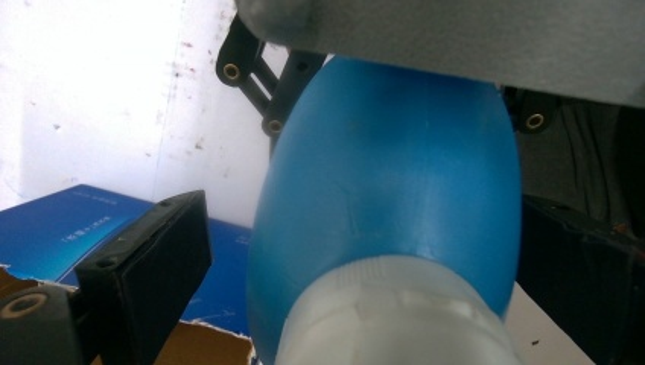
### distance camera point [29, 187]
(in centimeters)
37.9

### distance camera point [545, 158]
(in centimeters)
40.6

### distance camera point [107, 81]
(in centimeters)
34.3

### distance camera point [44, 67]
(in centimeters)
34.1

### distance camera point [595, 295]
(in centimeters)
6.8

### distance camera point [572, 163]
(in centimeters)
39.5

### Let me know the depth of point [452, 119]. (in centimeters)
6.4

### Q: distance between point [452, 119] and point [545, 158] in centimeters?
42.3

